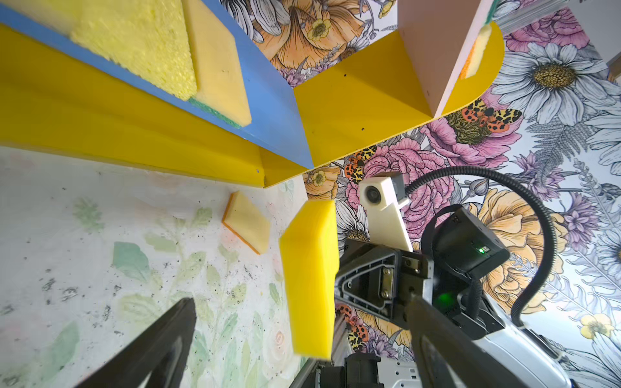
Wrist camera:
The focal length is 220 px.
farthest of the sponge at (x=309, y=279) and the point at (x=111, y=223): point at (x=111, y=223)
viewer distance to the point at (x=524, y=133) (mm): 663
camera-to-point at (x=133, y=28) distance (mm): 146
